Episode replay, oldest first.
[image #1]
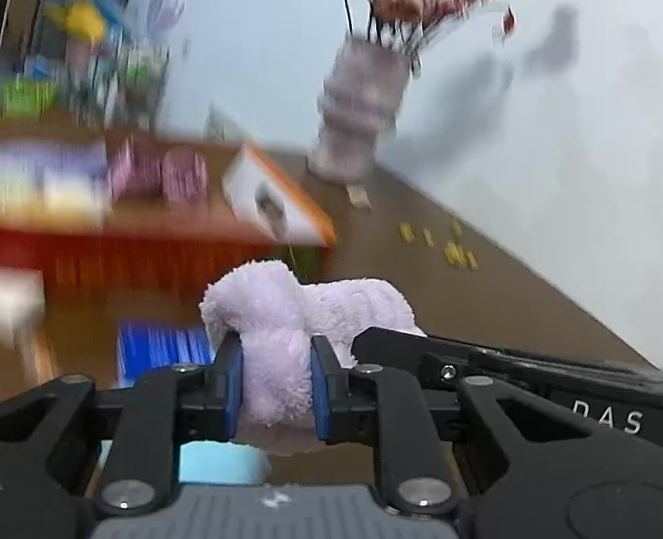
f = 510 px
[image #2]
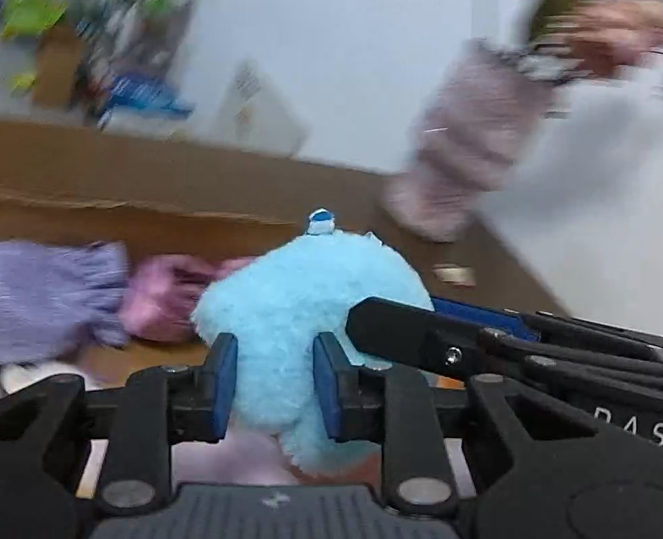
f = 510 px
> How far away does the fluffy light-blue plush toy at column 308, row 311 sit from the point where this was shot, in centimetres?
16.0 centimeters
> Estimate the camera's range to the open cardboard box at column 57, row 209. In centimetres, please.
26.7 centimeters
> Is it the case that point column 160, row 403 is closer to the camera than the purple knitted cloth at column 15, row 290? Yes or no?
yes
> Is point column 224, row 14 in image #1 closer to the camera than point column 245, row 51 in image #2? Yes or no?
no
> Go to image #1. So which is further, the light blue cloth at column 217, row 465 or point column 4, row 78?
point column 4, row 78
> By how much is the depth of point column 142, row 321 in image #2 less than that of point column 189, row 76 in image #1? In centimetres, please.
158.2 centimeters
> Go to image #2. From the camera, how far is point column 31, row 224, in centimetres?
26.2 centimeters
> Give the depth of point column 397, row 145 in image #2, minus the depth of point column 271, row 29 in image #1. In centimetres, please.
-41.9 centimeters
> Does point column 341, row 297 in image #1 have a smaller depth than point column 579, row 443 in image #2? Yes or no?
no
